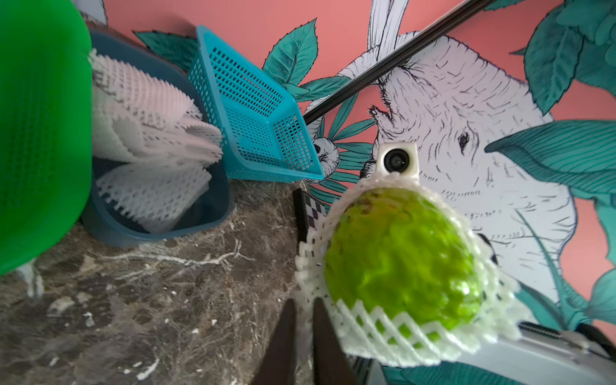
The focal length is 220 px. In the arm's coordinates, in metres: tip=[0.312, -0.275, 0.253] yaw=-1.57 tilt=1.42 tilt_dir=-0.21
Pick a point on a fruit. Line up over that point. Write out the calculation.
Fruit: pixel (401, 263)
Where the gripper would land: (80, 376)
Gap right in the picture ≈ 0.005 m
Gap up in the picture ≈ 0.008 m
Picture right, in the arm's axes = (cos(yaw), sin(yaw)) = (cos(-1.57), sin(-1.57)) = (0.001, -1.000)
Picture up, in the arm's axes = (-sin(yaw), cos(yaw)) = (1.000, 0.001)
Move = gap right × picture right + gap up × picture up = 0.005 × (0.001, -1.000) + 0.008 × (1.000, 0.001) = (0.008, -0.005) m
New position = tip + move = (0.312, -0.275) + (0.008, -0.005) = (0.320, -0.280) m
Distance to move = √(0.008² + (-0.005)²) = 0.009 m
Lined up before moving (within 0.02 m)? 0.009 < 0.02, so yes
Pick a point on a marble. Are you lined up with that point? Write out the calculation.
Marble: pixel (138, 316)
Where the gripper would land: (80, 376)
Gap right in the picture ≈ 0.020 m
Gap up in the picture ≈ 0.051 m
Picture right, in the arm's axes = (cos(yaw), sin(yaw)) = (cos(-1.57), sin(-1.57)) = (0.001, -1.000)
Picture up, in the arm's axes = (-sin(yaw), cos(yaw)) = (1.000, 0.001)
Move = gap right × picture right + gap up × picture up = 0.020 × (0.001, -1.000) + 0.051 × (1.000, 0.001) = (0.051, -0.020) m
New position = tip + move = (0.312, -0.275) + (0.051, -0.020) = (0.363, -0.295) m
Distance to move = √(0.051² + (-0.020)²) = 0.055 m
Lined up (within 0.02 m)? 0.055 ≥ 0.02, so no
